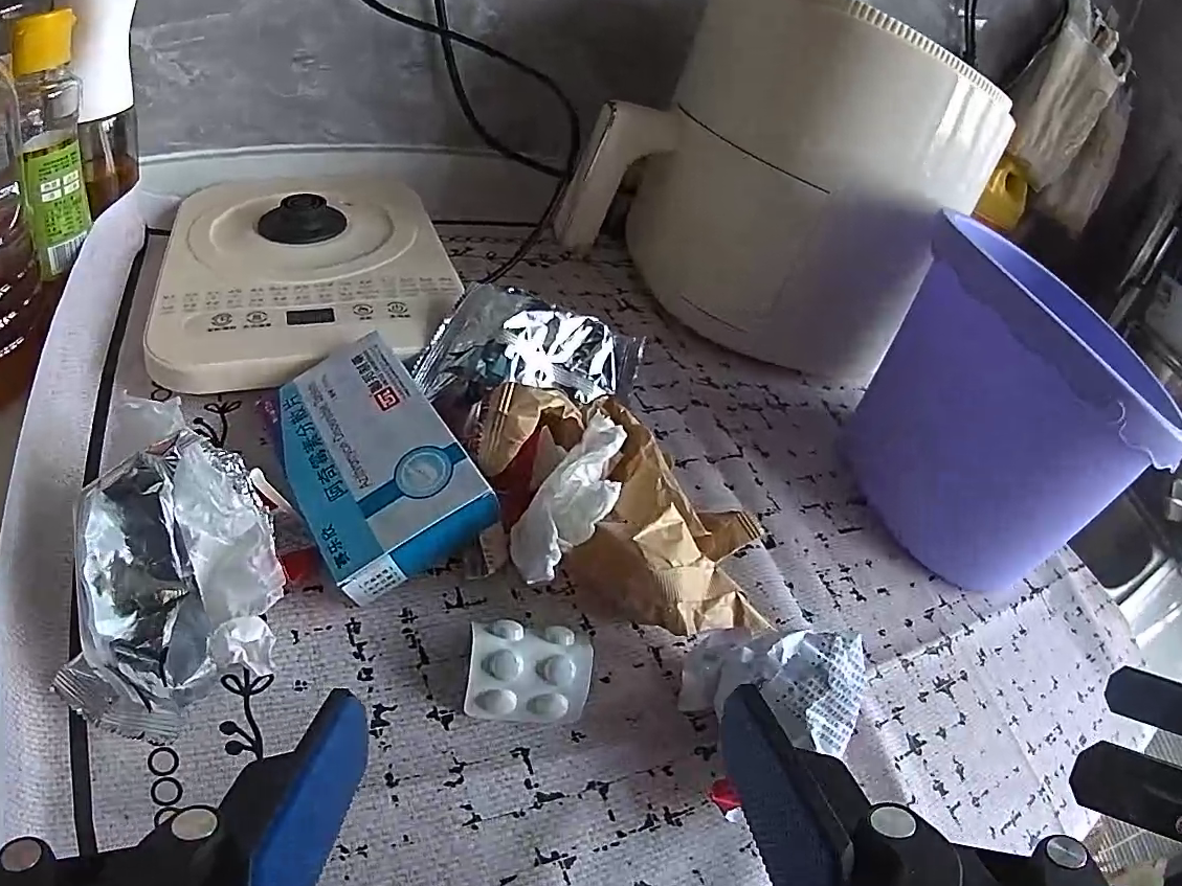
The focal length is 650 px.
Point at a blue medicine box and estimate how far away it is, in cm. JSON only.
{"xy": [384, 469], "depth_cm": 23.1}
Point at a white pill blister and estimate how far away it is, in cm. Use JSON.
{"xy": [528, 669], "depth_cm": 21.1}
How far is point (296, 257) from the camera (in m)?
0.323
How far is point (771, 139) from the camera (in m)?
0.300
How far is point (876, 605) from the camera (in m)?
0.298
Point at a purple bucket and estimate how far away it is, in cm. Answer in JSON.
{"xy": [1011, 416], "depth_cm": 23.8}
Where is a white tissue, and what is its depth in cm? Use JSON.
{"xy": [566, 505], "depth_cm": 22.4}
